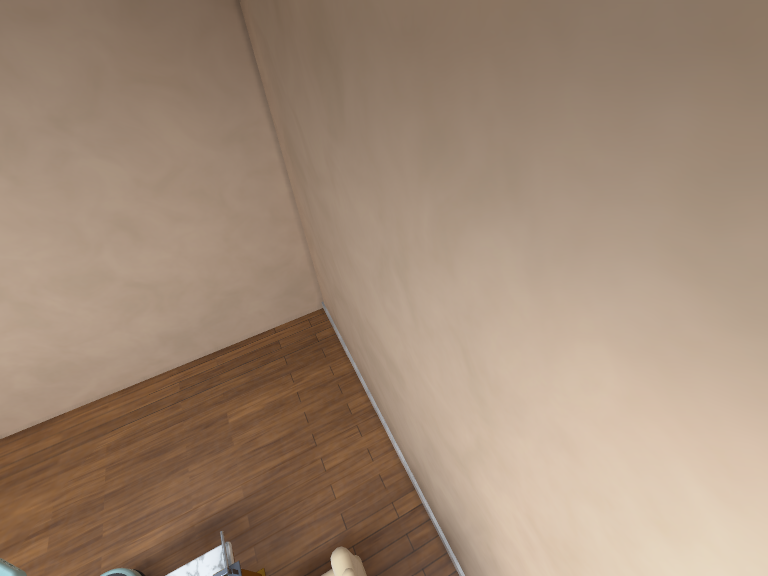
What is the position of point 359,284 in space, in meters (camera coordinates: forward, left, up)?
(1.920, 0.133, 0.019)

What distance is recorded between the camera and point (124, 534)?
261.3cm

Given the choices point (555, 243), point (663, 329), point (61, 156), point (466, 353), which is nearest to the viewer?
point (663, 329)

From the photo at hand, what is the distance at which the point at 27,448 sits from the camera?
3093 mm

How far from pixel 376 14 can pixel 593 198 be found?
62.9cm

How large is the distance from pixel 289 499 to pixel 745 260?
121.21 inches

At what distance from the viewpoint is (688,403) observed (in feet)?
1.446

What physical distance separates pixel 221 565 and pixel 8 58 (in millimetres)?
2789

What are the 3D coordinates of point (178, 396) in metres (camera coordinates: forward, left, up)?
(3.349, 1.949, -1.029)

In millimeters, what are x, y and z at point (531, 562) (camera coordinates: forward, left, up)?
(1136, -474, -883)

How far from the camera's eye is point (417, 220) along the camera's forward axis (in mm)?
955

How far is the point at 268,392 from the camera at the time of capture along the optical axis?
130.85 inches

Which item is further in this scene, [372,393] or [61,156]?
[372,393]

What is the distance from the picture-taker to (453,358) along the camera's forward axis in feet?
3.576

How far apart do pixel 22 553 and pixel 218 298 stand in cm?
224.9

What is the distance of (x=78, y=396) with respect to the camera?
3252 mm

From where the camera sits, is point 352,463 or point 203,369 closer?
point 352,463

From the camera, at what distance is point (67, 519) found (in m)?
2.701

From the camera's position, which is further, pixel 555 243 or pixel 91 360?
pixel 91 360

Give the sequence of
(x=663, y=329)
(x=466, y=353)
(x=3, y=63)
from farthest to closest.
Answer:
(x=3, y=63)
(x=466, y=353)
(x=663, y=329)

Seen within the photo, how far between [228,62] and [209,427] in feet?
9.352

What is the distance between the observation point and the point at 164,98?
2.134 metres

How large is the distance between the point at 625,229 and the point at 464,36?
15.07 inches
